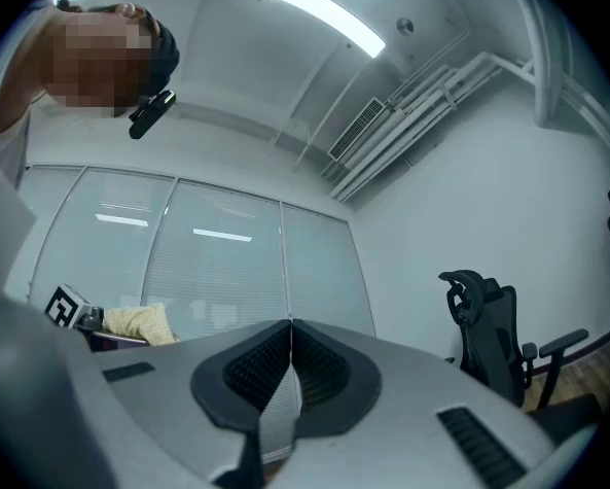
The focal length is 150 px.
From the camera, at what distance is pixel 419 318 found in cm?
138.5

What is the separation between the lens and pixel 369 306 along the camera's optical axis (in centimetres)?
179.1

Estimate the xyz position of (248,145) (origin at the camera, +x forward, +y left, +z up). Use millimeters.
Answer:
(1950, 801, 1435)

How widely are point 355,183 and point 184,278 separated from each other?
2.33 meters

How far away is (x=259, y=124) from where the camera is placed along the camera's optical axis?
75.88 inches

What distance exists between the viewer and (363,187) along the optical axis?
2.52 meters

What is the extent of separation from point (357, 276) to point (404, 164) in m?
1.73

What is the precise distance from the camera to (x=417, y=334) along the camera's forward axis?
135.1cm

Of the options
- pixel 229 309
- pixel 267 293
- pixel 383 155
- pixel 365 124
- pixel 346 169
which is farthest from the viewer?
pixel 346 169

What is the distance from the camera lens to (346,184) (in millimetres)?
2179

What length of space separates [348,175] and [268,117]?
1.35m

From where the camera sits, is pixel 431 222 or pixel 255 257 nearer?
pixel 255 257

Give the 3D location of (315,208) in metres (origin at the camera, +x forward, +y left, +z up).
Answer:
(2.032, -0.138, 0.478)

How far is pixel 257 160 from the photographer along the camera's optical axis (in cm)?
189.8

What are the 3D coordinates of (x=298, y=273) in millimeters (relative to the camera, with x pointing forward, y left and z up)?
(1463, 58, -275)

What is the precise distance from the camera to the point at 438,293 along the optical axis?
4.246ft

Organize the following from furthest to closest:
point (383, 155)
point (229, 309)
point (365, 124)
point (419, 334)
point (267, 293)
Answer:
point (383, 155)
point (365, 124)
point (419, 334)
point (267, 293)
point (229, 309)

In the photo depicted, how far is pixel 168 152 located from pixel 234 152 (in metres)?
0.80

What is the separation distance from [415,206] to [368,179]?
754mm

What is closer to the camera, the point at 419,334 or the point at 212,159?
the point at 419,334

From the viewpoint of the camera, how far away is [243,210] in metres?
1.45

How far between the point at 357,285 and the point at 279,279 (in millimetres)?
1025

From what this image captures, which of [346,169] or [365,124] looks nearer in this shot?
[365,124]
